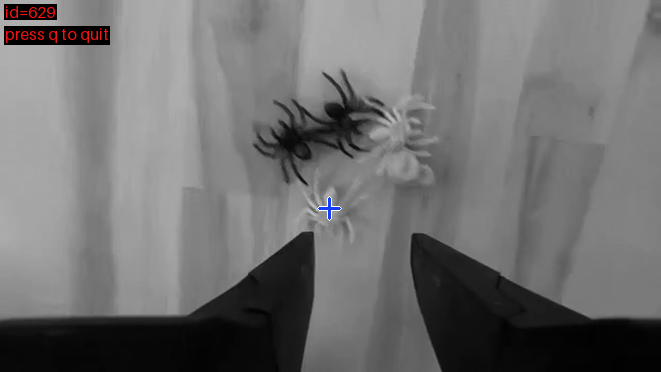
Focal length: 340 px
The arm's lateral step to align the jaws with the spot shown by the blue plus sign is 1 cm to the left.
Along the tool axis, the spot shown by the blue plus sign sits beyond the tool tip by 3 cm.
